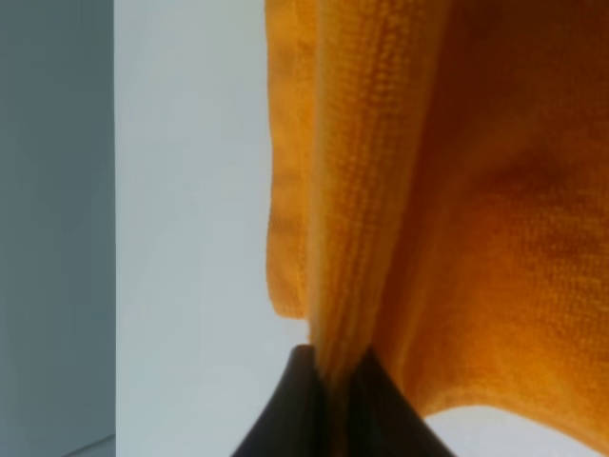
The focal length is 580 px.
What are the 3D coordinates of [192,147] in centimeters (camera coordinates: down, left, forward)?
(-3.7, 5.1, 26.9)

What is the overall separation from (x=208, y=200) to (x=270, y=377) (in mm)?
85

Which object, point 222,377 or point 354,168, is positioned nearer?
point 354,168

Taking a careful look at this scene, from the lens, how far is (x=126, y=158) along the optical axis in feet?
1.007

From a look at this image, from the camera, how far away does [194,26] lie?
255 mm

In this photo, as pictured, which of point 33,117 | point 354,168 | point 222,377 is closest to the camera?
point 354,168

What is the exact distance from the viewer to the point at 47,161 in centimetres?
40.3

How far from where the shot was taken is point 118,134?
0.308 m

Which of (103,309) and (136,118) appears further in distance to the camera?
(103,309)

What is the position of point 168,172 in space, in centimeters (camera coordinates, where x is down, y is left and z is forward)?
(-2.6, 6.6, 28.4)

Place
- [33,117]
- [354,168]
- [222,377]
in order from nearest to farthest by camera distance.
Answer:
[354,168] < [222,377] < [33,117]

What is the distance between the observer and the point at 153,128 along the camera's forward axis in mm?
286

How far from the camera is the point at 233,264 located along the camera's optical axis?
0.263 m

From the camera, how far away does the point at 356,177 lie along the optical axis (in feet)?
0.337

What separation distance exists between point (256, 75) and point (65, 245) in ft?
0.846

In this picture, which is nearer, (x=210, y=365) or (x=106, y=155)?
(x=210, y=365)

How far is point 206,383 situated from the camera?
292 millimetres

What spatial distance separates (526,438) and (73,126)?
0.350 metres

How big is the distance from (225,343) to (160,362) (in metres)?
0.060

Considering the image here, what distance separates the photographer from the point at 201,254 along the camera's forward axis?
278mm

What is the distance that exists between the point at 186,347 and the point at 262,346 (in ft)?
0.187

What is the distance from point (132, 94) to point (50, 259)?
18.5 cm

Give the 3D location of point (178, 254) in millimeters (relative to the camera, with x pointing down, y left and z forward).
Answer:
(14, 62, 290)
